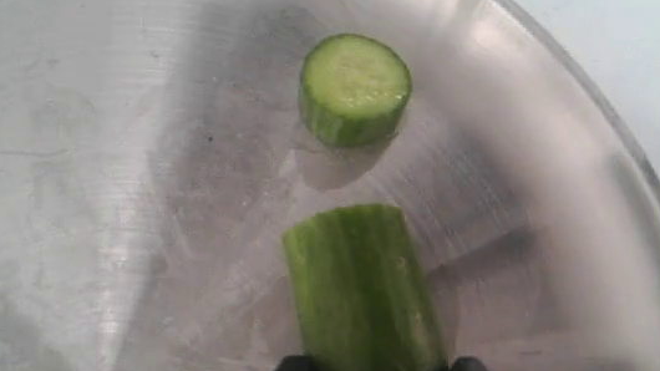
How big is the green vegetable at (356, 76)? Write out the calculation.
Actual size ≈ 2.7 cm
Endpoints: (352, 145), (359, 36)
Size in pixels = sqrt((359 - 352)^2 + (145 - 36)^2) = 109 px
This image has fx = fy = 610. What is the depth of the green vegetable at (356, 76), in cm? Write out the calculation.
Distance = focal length * actual size / size in pixels = 610 * 2.7 / 109 = 15.1 cm
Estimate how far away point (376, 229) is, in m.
0.12
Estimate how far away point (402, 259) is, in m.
0.12
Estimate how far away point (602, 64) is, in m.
0.17
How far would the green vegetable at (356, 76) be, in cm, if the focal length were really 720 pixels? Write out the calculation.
Distance = focal length * actual size / size in pixels = 720 * 2.7 / 109 = 17.8 cm
